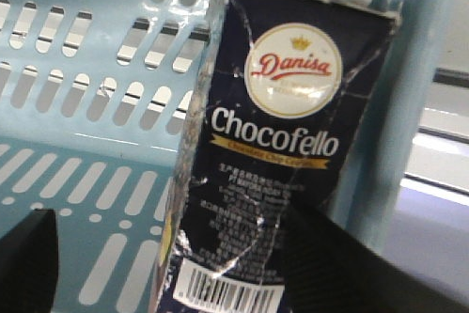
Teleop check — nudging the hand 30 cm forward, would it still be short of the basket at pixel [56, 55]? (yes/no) No.
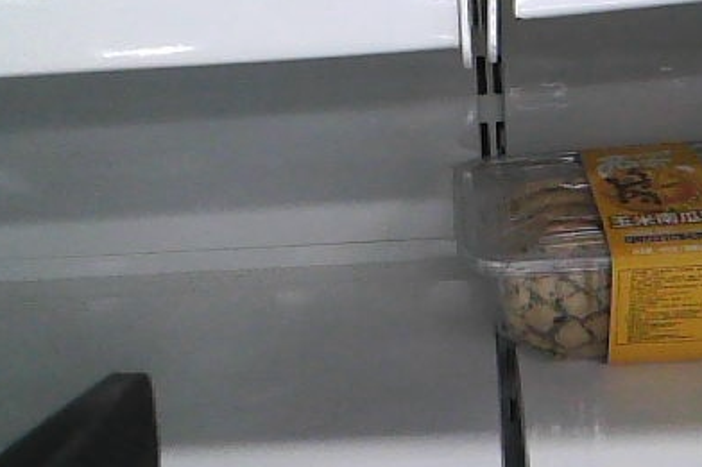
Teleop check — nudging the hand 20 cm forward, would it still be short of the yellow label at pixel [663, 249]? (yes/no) Yes.
